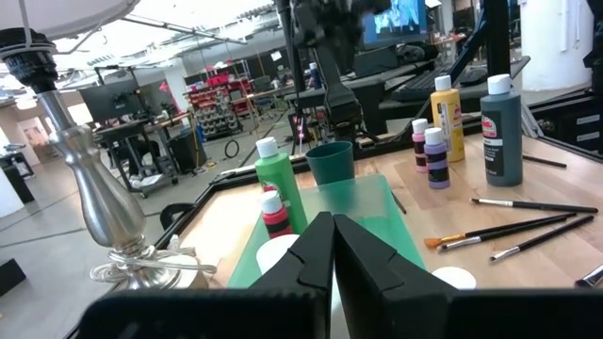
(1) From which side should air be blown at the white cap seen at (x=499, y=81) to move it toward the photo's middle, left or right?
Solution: right
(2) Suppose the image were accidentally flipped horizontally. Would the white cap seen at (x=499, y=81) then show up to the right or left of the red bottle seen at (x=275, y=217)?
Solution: left
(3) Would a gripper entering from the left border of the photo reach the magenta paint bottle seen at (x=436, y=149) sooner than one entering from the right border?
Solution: no
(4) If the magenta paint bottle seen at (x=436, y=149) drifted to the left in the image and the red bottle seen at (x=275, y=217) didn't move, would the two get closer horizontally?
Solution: yes
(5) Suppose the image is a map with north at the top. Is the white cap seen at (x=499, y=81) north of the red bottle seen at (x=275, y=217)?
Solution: yes
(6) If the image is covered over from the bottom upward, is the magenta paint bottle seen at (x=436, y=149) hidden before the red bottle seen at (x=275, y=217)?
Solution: no
